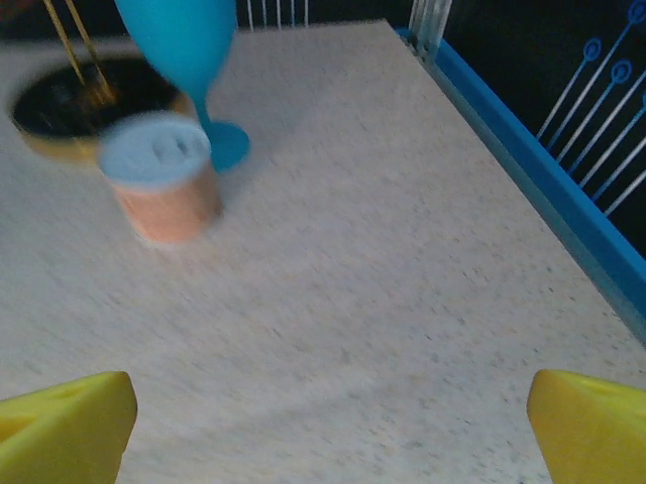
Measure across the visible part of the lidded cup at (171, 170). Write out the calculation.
Actual size: about 6.9 cm
Endpoints: (118, 200), (210, 150)
Apparent size = sqrt((210 - 118)^2 + (200 - 150)^2) = 105 px
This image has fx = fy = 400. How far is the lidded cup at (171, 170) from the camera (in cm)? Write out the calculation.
Depth = focal length * actual size / apparent size = 400 * 6.9 / 105 = 26.3 cm
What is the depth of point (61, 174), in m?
0.337
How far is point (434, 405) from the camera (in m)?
0.239
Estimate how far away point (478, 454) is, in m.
0.224
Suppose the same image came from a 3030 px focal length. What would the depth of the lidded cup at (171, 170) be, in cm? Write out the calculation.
Depth = focal length * actual size / apparent size = 3030 * 6.9 / 105 = 199.1 cm
